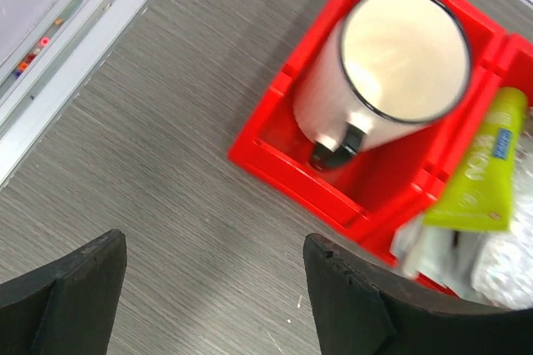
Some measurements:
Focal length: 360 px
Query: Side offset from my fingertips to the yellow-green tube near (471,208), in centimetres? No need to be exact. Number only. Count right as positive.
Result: 16
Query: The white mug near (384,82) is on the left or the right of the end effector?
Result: right
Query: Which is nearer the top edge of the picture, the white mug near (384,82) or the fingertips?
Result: the white mug near (384,82)
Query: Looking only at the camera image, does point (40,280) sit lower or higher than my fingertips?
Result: lower
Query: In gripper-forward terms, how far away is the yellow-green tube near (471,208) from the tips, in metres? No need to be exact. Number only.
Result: 0.06
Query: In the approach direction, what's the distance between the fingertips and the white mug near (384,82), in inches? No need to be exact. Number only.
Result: 5
